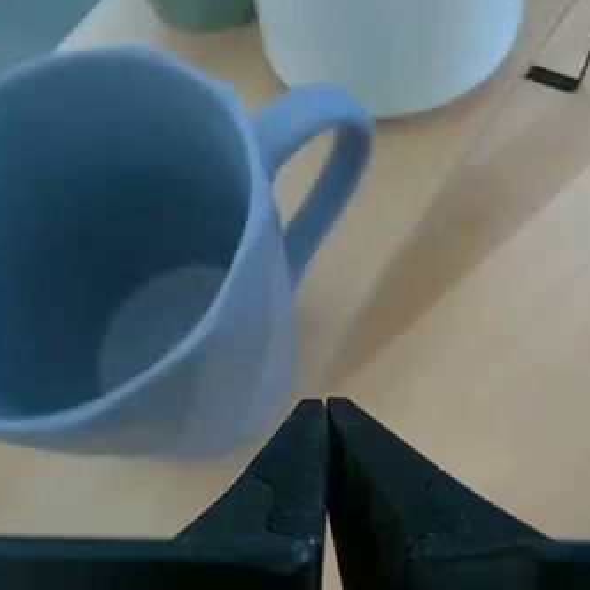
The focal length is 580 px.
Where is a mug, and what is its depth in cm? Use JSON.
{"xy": [82, 261], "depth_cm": 16.3}
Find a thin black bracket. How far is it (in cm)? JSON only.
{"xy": [567, 82], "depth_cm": 39.7}
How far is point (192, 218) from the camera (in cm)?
16.4
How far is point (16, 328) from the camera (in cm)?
14.9
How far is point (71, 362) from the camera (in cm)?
16.4
